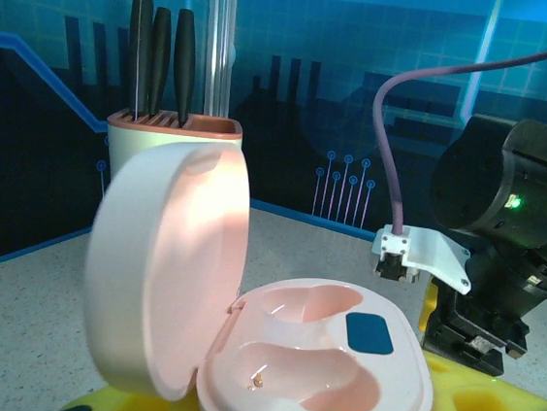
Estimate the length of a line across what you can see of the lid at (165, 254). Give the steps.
Real span ~ 3.7 cm
Edges: (141, 391), (186, 143)
Span in the image = sqrt((186 - 141)**2 + (391 - 143)**2) = 252 px
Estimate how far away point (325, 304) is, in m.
0.086
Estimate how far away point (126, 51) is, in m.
0.599
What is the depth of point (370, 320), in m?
0.076
